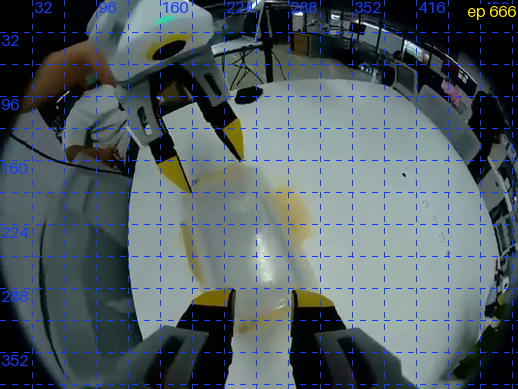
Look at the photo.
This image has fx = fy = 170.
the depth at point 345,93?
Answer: 0.449 meters
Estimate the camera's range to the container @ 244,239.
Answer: 0.243 meters
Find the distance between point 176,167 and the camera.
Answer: 0.147 meters
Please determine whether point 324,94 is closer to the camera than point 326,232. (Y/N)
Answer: N
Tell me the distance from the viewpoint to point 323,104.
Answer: 0.406 meters
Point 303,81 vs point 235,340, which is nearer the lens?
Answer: Point 235,340
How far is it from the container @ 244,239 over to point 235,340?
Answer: 0.148 meters
